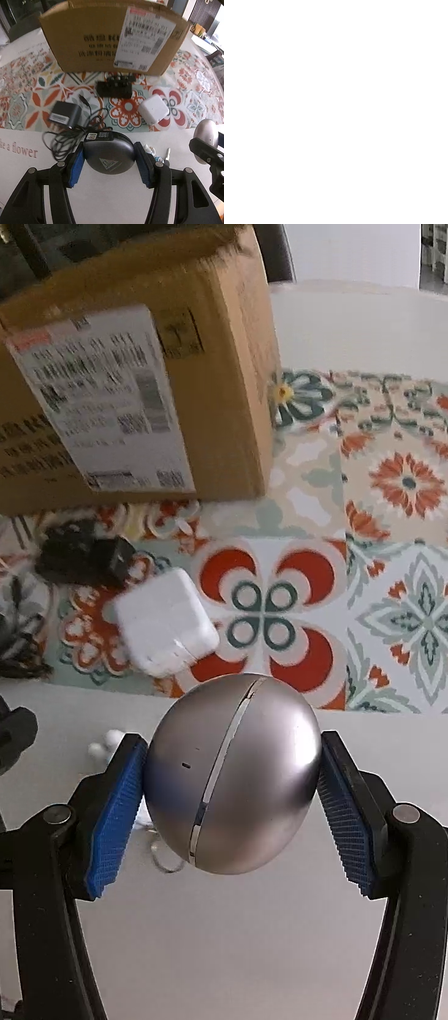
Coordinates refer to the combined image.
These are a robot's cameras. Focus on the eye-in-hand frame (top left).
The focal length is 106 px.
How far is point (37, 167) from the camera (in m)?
0.159
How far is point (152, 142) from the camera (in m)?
0.178
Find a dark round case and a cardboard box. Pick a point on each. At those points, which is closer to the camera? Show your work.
Dark round case: at (109, 152), depth ≈ 9.4 cm
Cardboard box: at (111, 34), depth ≈ 12.6 cm
Compare the depths: 9.4 < 12.6
Answer: dark round case
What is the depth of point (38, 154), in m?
0.167
